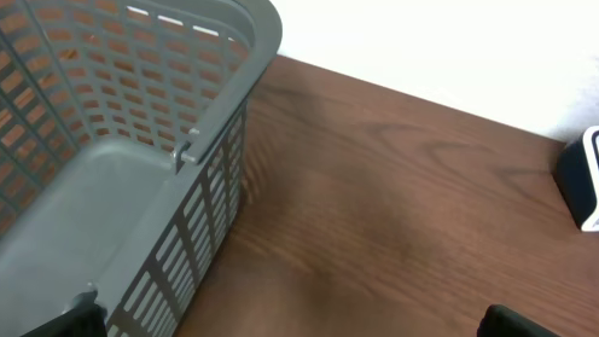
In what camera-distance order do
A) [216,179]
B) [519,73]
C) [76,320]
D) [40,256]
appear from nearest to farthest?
[76,320], [216,179], [40,256], [519,73]

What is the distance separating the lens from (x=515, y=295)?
1.557 feet

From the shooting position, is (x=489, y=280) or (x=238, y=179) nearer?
(x=238, y=179)

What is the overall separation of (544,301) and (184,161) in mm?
471

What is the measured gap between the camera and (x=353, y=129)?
0.613 m

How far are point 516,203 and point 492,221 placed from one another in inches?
2.04

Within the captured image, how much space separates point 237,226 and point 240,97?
11.27 inches

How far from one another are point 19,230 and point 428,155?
556mm

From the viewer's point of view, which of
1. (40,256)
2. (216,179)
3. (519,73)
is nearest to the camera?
(216,179)

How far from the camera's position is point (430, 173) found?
57.3cm

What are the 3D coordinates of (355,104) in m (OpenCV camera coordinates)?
(0.090, -0.103, 0.644)

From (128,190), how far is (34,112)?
5.54 inches

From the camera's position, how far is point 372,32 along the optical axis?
0.611 meters

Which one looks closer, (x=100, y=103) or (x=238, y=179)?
(x=238, y=179)

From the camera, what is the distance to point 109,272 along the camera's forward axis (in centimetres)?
18.4

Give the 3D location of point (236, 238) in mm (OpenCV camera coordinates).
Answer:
(-82, 90, 498)

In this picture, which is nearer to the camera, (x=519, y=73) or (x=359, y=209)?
(x=359, y=209)

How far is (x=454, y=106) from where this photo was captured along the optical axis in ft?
2.143

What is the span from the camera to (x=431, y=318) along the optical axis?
1.488 feet

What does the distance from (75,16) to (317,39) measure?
371 millimetres

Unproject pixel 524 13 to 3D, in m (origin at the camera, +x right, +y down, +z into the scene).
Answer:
(0.287, -0.197, 0.513)

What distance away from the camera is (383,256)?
0.495 m

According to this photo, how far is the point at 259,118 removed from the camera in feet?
2.021
